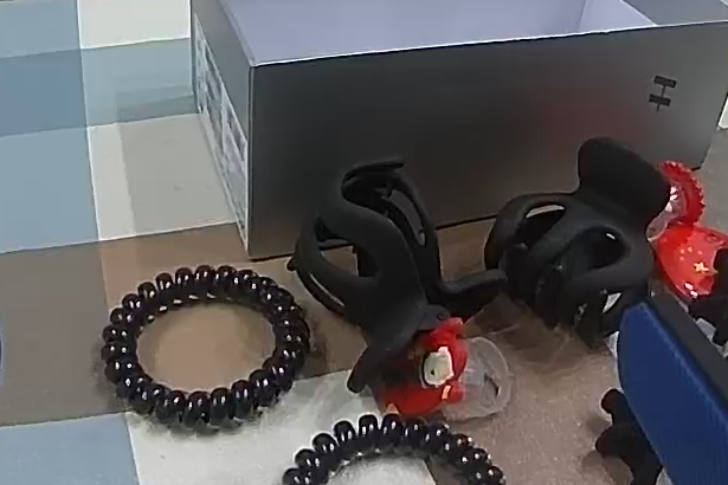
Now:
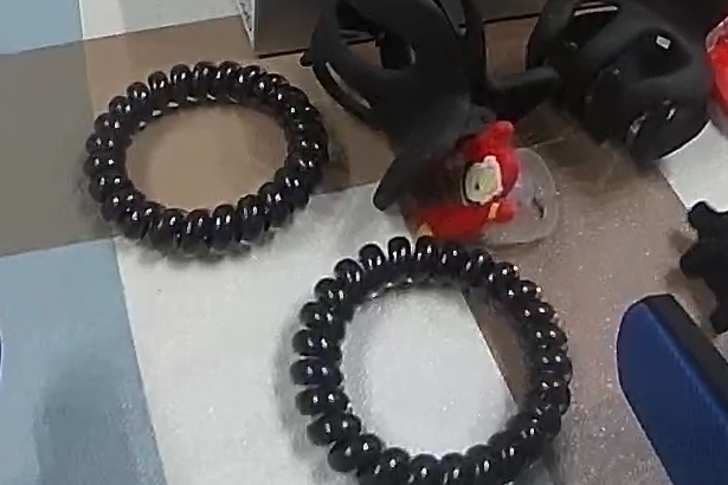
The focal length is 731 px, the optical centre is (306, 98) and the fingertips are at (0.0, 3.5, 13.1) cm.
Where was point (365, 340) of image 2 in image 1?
out of view
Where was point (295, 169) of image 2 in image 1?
[280, 359]
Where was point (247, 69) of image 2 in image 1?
[242, 272]
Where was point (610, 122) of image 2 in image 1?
[558, 310]
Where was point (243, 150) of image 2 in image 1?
[237, 341]
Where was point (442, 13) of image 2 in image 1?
[401, 230]
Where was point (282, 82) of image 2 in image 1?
[271, 284]
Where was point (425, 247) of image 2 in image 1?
[390, 423]
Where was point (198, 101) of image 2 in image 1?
[198, 298]
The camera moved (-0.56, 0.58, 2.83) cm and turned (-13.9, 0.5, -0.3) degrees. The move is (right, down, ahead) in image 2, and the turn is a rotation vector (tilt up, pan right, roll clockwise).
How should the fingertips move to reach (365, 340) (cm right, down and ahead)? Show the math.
Match in image 1: out of view, so can't triangulate
Depth by eye ≈ 13.0 cm
Right of the camera ≈ 1.1 cm
Down from the camera ≈ 4.5 cm
From the fingertips = (right, down, depth) - fingertips = (1.1, 4.5, 13.0) - (0.0, 3.5, 13.1) = (1.1, 1.0, -0.1) cm
Between the fingers? yes
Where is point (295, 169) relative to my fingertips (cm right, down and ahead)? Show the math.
Match in image 1: (280, 359)
Lens distortion: small
Without the rotation = (280, 359) rotated by (13.9, -0.5, 0.3) degrees = (274, 172)
Parallax in x = 274 - 295 = -21 px
Pixels from centre = 274 - 306 = -32 px
Depth = (focal length × move right - pixels from centre × move ahead) / parallax = (731 × (-0.56) - (-32) × 2.83) / (-21) = (-409.36 - (-90.56)) / (-21) = -318.8 / (-21) = 15.2 cm
Right of the camera = (x - centre x) × depth / focal length = (295 - 306) × 15.2 / 731 = -0.2 cm
Down from the camera = (y - centre y) × depth / focal length = (169 - 98) × 15.2 / 731 = 1.5 cm
From the fingertips = (right, down, depth) - fingertips = (-0.2, 1.5, 15.2) - (0.0, 3.5, 13.1) = (-0.2, -2.0, 2.1) cm
Between the fingers? no
